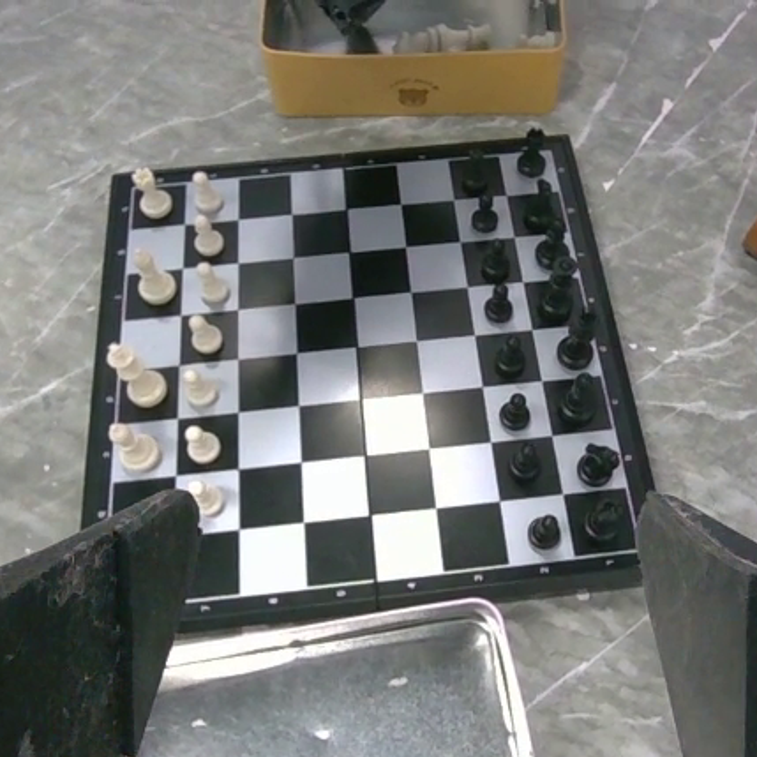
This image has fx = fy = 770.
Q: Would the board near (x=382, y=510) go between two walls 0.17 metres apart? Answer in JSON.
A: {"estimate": false}
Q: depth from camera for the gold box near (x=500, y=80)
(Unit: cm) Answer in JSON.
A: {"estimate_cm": 47.8}
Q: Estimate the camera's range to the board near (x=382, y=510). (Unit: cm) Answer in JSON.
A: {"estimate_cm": 37.5}
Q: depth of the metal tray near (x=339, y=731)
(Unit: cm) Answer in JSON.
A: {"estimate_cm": 34.6}
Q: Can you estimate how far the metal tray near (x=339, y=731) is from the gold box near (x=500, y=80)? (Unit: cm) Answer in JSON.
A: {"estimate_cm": 38.7}
